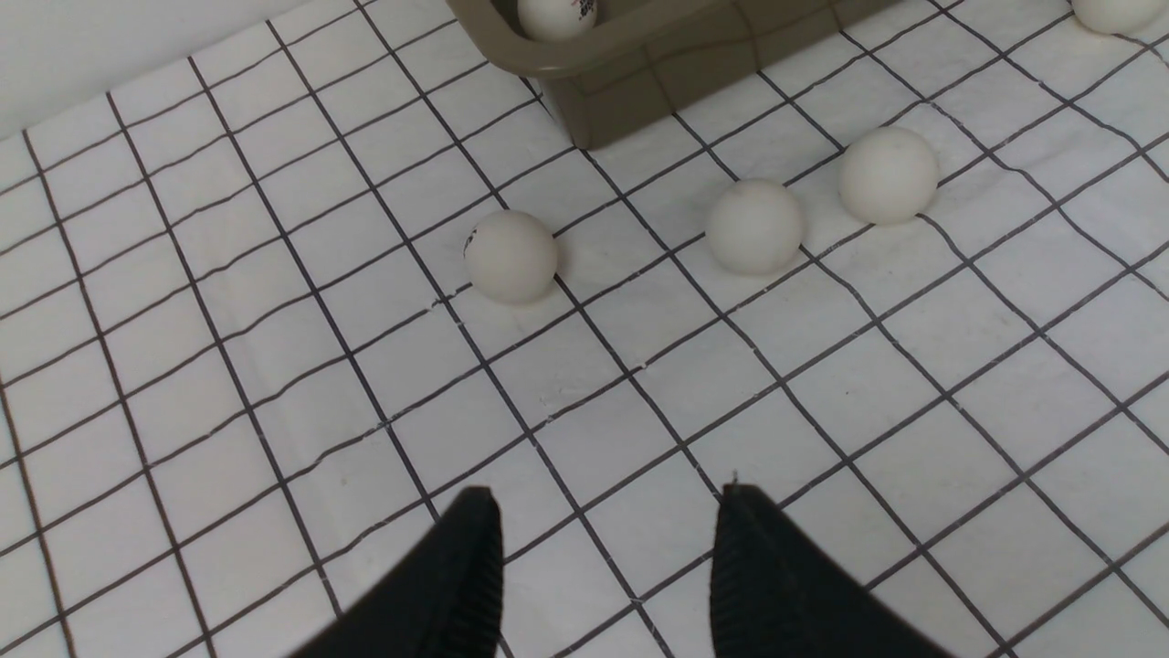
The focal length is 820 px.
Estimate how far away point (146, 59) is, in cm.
45.6
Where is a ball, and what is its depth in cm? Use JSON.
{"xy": [890, 172], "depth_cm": 33.9}
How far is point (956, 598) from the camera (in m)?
0.29
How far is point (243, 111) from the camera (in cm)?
43.7
